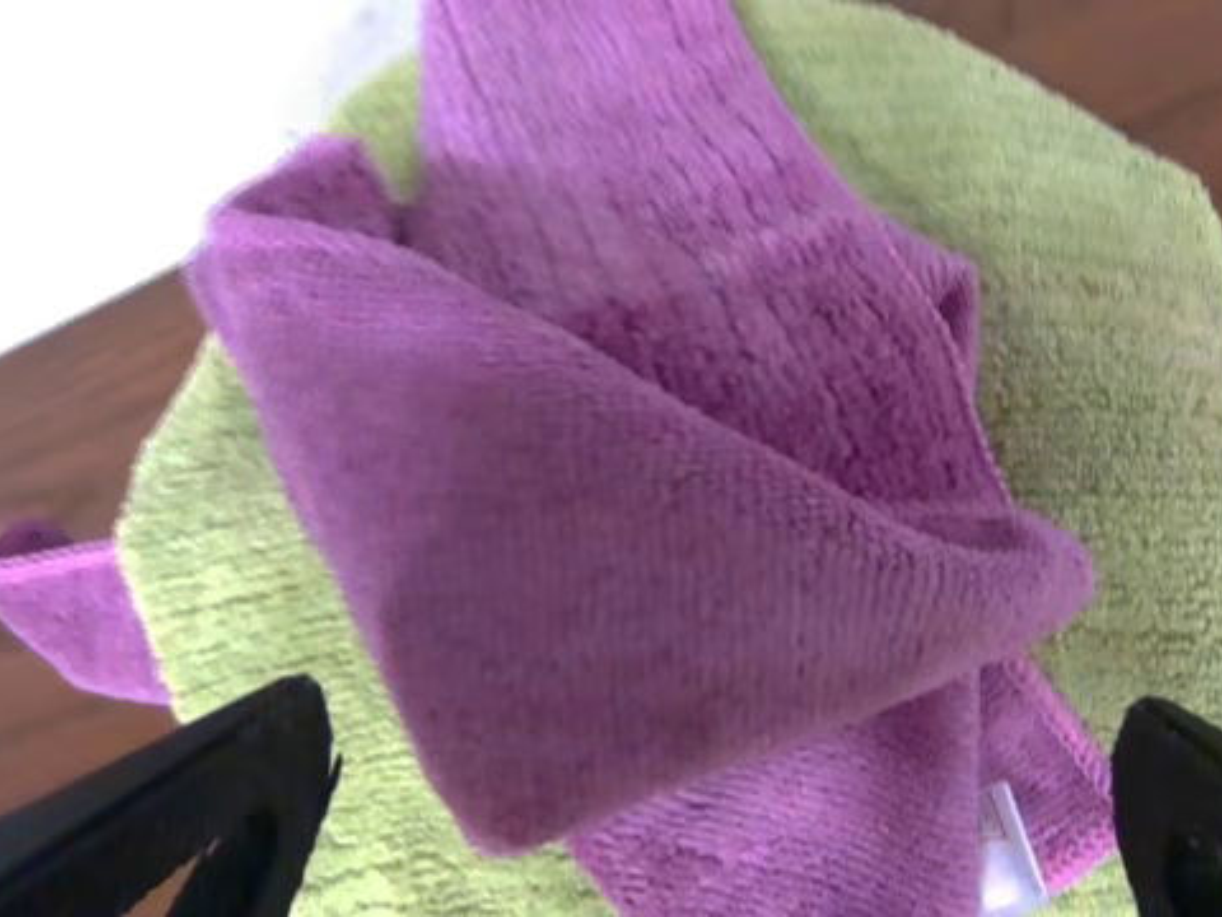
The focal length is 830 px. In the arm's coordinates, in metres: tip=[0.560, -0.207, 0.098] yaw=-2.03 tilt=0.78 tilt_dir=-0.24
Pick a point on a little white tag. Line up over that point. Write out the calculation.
Little white tag: pixel (1011, 877)
Where the gripper would land: (752, 754)
Offset right in the image ~ 0.038 m
Offset up in the image ~ -0.021 m
Image right, in the arm's axes = (cos(yaw), sin(yaw)) = (cos(-2.03), sin(-2.03)) = (-0.443, -0.896)
Image up, in the arm's axes = (-sin(yaw), cos(yaw)) = (0.896, -0.443)
Move = offset right * image right + offset up * image up = 0.038 * (-0.443, -0.896) + (-0.021) * (0.896, -0.443) = (-0.036, -0.025) m
New position = tip + move = (0.560, -0.207) + (-0.036, -0.025) = (0.524, -0.232) m
Length of the move = sqrt((-0.036)**2 + (-0.025)**2) = 0.044 m
Lined up already (within 0.02 m)? 0.044 >= 0.02, so no
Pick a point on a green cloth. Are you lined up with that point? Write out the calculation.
Green cloth: pixel (1123, 393)
Where the gripper would land: (752, 754)
Offset right in the image ~ 0.063 m
Offset up in the image ~ 0.061 m
Image right, in the arm's axes = (cos(yaw), sin(yaw)) = (cos(-2.03), sin(-2.03)) = (-0.443, -0.896)
Image up, in the arm's axes = (-sin(yaw), cos(yaw)) = (0.896, -0.443)
Move = offset right * image right + offset up * image up = 0.063 * (-0.443, -0.896) + 0.061 * (0.896, -0.443) = (0.027, -0.083) m
New position = tip + move = (0.560, -0.207) + (0.027, -0.083) = (0.587, -0.290) m
Length of the move = sqrt(0.027**2 + (-0.083)**2) = 0.087 m
Lined up (within 0.02 m)? 0.087 >= 0.02, so no
